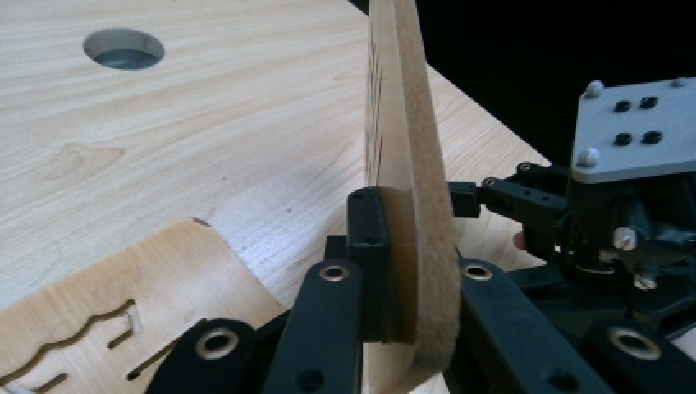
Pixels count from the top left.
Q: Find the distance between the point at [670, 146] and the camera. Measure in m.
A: That's 0.104 m.
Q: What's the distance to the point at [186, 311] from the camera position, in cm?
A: Roughly 15.7 cm from the viewpoint.
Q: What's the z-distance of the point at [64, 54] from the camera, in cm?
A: Its depth is about 23.1 cm.
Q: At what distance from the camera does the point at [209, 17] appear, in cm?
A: 30.3 cm or so.
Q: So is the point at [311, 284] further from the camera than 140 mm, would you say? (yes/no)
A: No
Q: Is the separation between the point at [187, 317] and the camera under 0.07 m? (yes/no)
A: No
